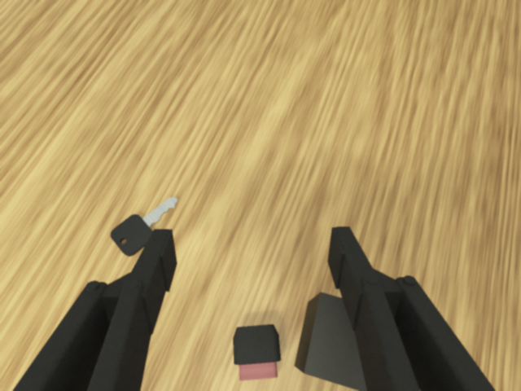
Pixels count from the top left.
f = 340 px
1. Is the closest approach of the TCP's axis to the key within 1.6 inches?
no
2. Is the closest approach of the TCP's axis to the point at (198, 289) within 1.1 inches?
no
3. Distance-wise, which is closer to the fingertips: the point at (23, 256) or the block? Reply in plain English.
I'd say the block.
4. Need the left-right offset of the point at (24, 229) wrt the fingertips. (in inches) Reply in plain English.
6.1 inches left to line up with the point at (24, 229).
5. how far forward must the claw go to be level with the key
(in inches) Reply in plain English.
Close to 1.9 inches.
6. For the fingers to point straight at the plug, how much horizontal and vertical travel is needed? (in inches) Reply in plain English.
The offset is 0.1 inches right and 2.4 inches down.
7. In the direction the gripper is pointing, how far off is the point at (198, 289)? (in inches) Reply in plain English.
0.8 inches.
